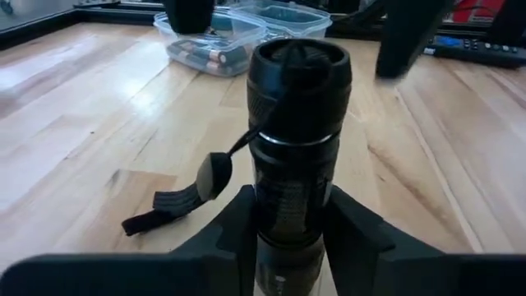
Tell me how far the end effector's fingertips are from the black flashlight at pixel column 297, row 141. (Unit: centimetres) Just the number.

4.8

